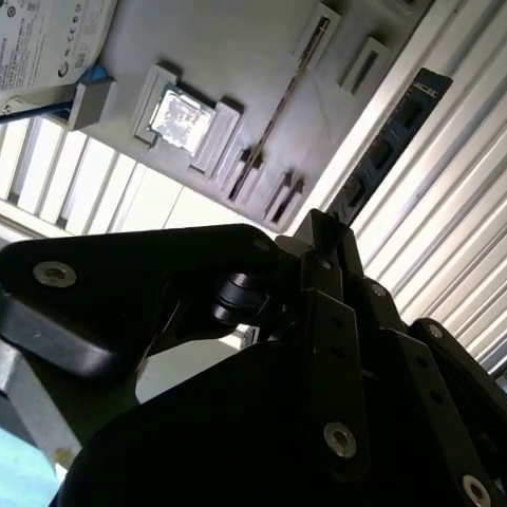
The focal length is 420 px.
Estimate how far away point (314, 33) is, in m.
0.264
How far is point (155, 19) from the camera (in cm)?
26.7
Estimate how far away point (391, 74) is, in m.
0.288
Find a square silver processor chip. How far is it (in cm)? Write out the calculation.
Location: (181, 120)
Opposite edges: (156, 108), (205, 132)
Apparent size = sqrt((205 - 156)**2 + (132 - 108)**2) = 55 px
Physical size ~ 3.6 cm
Distance from the camera = focal length * physical size / apparent size = 420 * 3.6 / 55 = 27.5 cm
